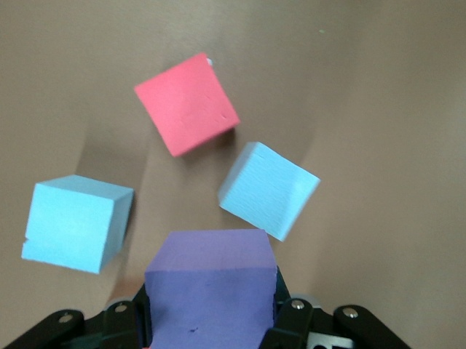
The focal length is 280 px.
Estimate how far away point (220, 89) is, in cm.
21.5
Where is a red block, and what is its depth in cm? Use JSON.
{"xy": [186, 103], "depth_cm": 21.5}
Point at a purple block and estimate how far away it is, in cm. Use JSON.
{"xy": [210, 291], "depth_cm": 12.4}
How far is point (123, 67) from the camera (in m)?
0.262
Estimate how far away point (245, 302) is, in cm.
12.4
